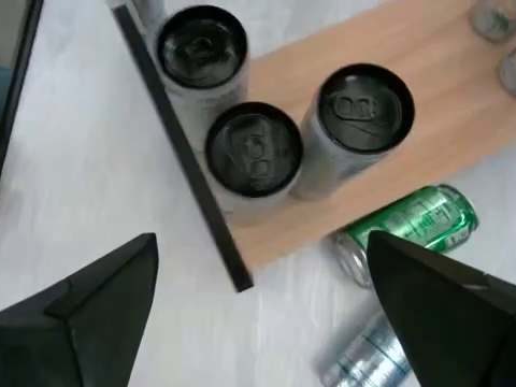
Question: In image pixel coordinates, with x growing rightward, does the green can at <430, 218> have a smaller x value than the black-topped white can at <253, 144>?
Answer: No.

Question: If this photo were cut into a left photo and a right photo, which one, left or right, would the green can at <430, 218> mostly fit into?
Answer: Right.

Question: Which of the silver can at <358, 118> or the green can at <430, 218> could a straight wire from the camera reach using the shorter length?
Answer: The silver can.

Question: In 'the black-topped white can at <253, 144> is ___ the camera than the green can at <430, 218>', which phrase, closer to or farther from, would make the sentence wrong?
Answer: Farther from.

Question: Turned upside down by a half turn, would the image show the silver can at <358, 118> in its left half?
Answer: Yes.

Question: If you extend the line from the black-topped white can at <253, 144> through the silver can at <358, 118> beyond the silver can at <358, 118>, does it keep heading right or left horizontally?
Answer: Right.

